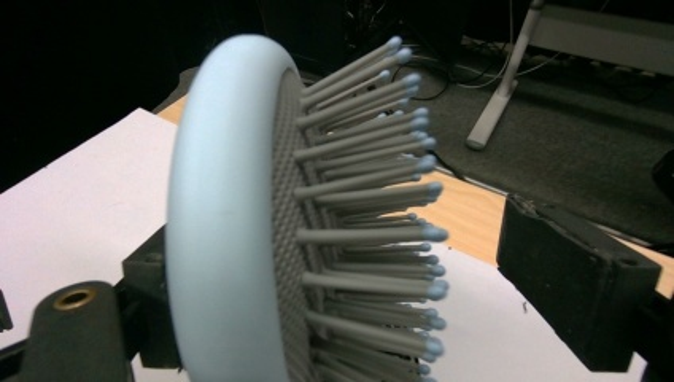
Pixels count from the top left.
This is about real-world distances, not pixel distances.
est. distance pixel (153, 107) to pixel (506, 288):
4 feet
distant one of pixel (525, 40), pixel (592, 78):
Pixel (592, 78)
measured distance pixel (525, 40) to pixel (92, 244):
5 feet
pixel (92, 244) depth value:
1 foot
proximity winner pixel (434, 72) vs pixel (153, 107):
Pixel (153, 107)
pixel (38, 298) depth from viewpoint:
1 foot
